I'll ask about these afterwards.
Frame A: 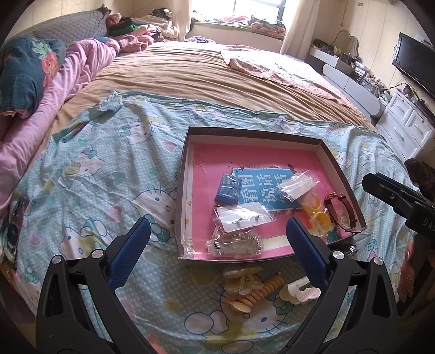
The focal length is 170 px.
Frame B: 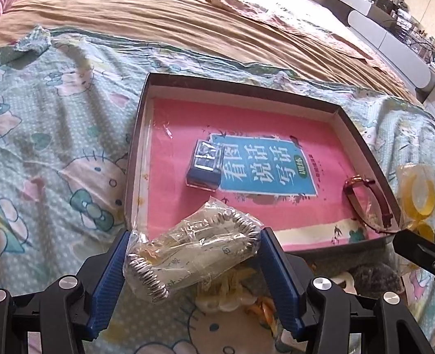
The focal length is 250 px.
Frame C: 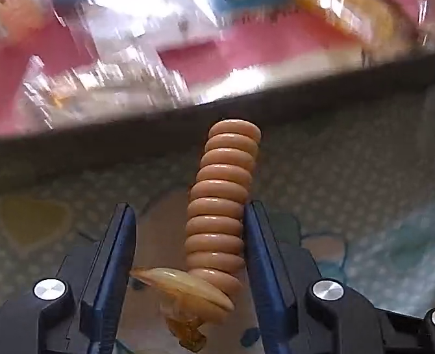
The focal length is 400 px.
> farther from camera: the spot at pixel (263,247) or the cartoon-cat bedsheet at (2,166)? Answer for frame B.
the cartoon-cat bedsheet at (2,166)
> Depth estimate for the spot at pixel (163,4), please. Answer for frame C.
19.0 cm
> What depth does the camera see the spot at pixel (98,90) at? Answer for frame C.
15.1 cm
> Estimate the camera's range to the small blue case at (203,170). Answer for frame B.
22.7 cm
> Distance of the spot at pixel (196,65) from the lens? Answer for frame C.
18.9 cm
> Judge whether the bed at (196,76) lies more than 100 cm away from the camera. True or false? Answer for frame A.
false
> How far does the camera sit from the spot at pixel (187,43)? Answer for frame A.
115.5 cm
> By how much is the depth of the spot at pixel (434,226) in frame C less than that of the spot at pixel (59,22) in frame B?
27.0 cm
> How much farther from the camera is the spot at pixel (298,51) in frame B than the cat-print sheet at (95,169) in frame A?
32.2 cm
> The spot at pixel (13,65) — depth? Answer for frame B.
30.3 cm
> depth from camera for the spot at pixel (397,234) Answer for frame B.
14.6 cm
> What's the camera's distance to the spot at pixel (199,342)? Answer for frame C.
11.3 cm
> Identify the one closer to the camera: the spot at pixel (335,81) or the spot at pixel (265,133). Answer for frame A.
the spot at pixel (265,133)
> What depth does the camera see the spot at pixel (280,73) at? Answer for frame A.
75.5 cm
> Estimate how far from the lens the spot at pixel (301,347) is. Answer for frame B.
16.1 cm
